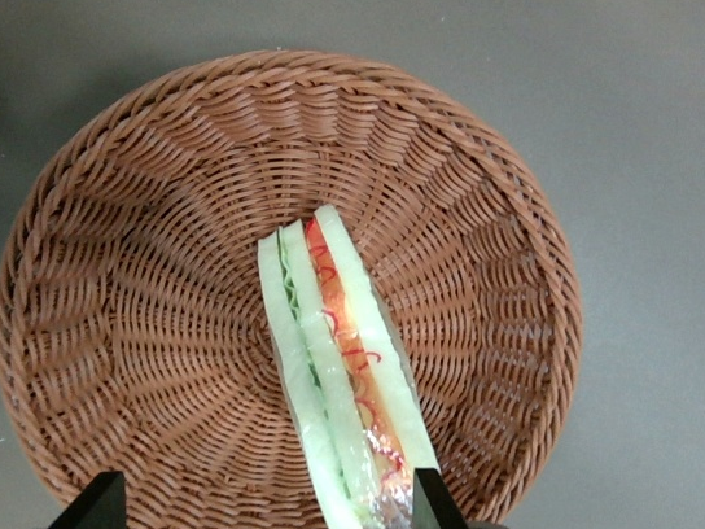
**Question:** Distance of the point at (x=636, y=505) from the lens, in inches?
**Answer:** around 13.6in

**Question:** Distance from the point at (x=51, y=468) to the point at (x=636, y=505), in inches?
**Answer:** around 14.5in

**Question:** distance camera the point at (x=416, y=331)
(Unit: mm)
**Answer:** around 286mm

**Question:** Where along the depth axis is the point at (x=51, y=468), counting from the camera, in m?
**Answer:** around 0.251m

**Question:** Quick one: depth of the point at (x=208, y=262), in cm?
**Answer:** around 27.8cm

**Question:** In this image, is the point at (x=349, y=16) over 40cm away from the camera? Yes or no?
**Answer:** no

